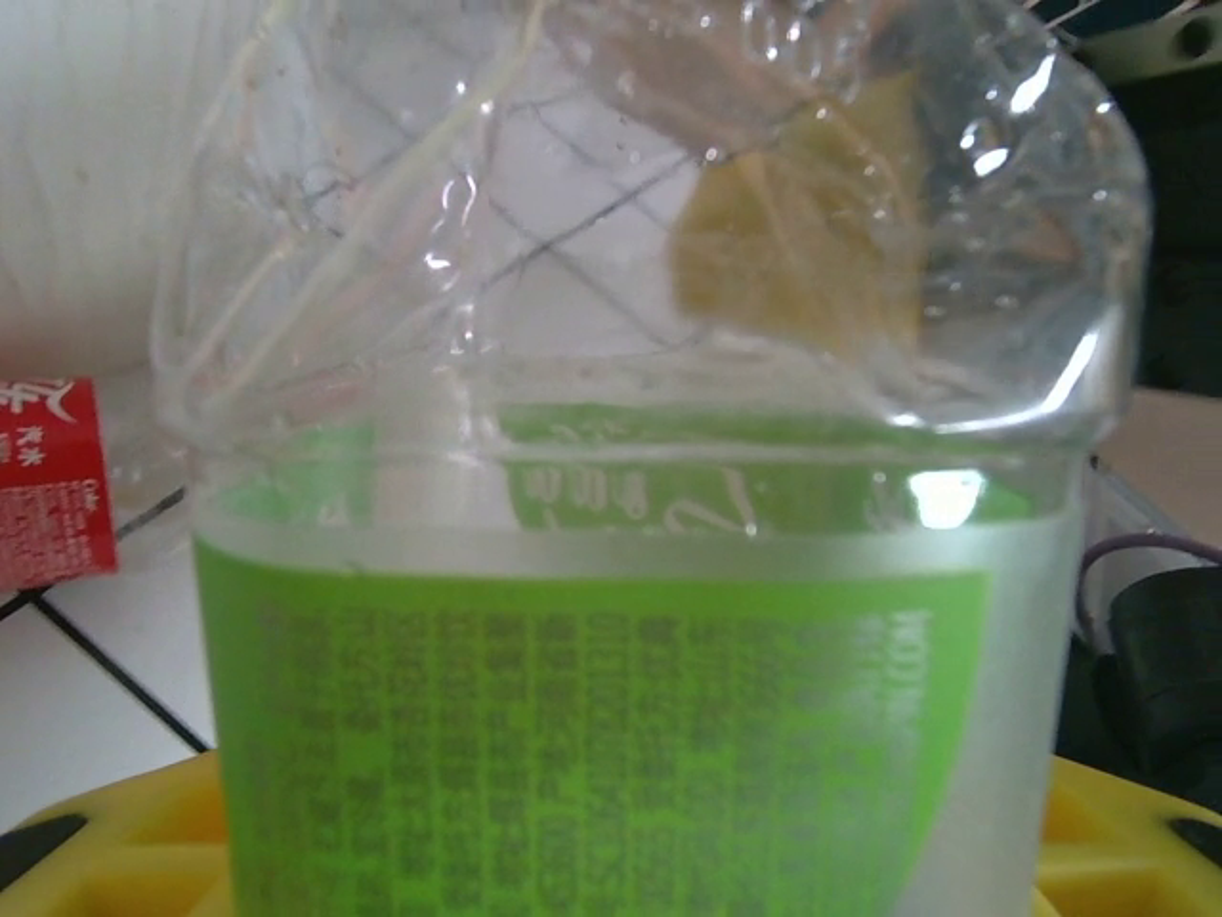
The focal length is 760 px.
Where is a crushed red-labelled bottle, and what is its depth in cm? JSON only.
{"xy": [90, 476], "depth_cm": 21.3}
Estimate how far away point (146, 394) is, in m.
0.289
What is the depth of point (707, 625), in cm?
3.8
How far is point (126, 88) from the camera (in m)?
0.190
